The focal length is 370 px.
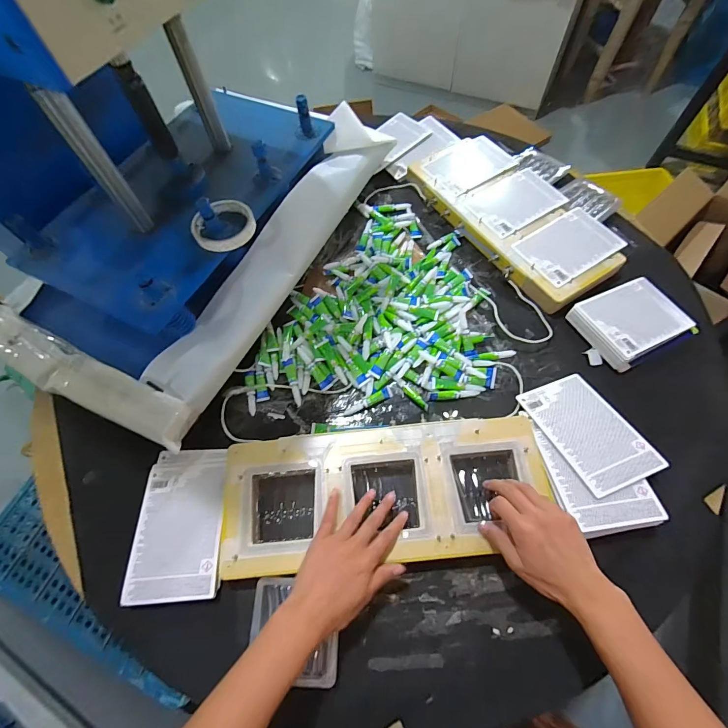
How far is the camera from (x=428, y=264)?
0.67 meters

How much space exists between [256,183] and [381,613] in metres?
0.66

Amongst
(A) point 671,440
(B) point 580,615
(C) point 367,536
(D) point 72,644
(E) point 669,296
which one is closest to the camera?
(B) point 580,615

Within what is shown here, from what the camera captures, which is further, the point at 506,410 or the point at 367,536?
the point at 506,410

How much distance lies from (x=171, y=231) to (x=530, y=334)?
595 millimetres

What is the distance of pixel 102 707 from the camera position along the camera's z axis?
655 millimetres

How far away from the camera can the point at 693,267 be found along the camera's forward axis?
1.17 metres

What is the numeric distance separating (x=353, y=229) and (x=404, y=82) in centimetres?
205.7

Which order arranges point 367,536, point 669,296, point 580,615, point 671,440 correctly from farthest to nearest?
point 669,296, point 671,440, point 367,536, point 580,615

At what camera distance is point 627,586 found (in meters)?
0.46

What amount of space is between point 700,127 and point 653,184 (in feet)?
1.67

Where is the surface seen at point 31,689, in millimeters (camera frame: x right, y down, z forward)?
(-568, 556, 627)

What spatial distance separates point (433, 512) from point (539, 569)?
13.2 cm

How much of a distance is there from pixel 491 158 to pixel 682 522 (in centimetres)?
71.3

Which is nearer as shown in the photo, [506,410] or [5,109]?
[506,410]

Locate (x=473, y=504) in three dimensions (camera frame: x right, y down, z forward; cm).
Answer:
(14.1, 18.1, 47.2)

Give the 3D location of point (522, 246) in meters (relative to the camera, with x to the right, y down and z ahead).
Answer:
(0.284, -0.210, 0.658)

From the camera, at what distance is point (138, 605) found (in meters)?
0.45

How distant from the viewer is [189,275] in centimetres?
51.3

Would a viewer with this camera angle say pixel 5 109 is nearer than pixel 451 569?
No

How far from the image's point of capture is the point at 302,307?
0.64 metres

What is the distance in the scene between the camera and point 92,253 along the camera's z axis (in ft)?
1.75

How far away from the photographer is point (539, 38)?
181.3 cm
